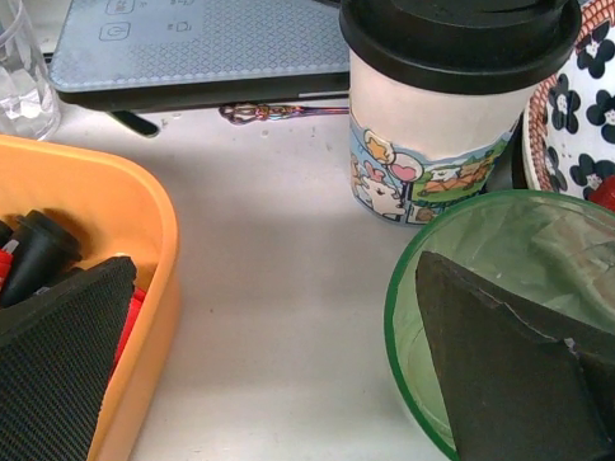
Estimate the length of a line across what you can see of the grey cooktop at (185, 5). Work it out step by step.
Real size ≈ 15.8 cm
Edges: (71, 5), (327, 5)
Size in pixels = 327 - 71 = 256 px
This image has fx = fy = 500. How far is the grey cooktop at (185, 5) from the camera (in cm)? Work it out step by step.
Depth = focal length * real size / size in pixels = 500 * 15.8 / 256 = 30.9 cm
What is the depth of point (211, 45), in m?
0.28
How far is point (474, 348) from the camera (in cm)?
10.6
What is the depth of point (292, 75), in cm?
26.5
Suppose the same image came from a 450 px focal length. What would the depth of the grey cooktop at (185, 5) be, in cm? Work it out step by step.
Depth = focal length * real size / size in pixels = 450 * 15.8 / 256 = 27.8 cm
